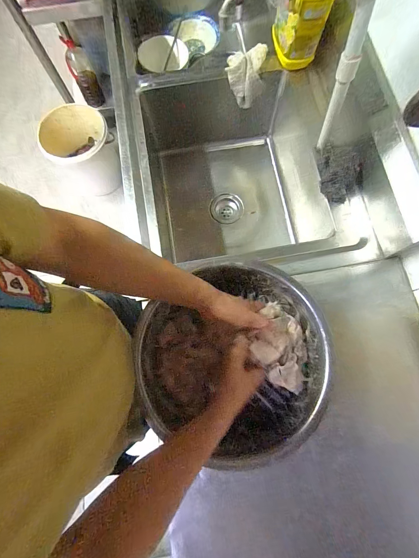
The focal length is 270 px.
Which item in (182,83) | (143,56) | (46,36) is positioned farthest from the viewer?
(46,36)

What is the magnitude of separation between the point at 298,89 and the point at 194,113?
322mm

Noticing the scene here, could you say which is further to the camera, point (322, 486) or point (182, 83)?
point (182, 83)

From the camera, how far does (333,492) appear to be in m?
0.49

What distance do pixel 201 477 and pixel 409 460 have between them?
1.347 ft

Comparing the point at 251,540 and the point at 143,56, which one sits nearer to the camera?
the point at 251,540

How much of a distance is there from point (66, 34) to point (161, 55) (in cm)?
55.3

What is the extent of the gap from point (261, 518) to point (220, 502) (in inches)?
3.18

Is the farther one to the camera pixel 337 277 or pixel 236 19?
pixel 236 19

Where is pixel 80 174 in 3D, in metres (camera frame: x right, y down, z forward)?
(-0.742, -0.597, 1.576)

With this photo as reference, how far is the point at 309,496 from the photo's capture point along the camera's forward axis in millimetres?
486

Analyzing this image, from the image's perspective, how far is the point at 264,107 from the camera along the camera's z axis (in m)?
0.84

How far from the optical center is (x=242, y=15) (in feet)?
3.50

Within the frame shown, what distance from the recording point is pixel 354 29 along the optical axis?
0.44 meters

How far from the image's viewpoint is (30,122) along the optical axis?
1563mm

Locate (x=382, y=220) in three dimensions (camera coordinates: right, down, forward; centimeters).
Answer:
(38.4, -12.9, 59.4)

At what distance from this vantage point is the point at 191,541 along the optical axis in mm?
469

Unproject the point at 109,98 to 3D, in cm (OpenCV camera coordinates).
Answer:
(-53.8, -97.7, 149.6)

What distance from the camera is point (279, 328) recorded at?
48.1 centimetres

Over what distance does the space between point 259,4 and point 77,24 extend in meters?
0.81

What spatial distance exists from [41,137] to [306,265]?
157.6cm

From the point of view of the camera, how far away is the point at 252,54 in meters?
0.74

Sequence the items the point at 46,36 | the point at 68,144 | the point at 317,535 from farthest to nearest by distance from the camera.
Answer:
the point at 68,144, the point at 46,36, the point at 317,535
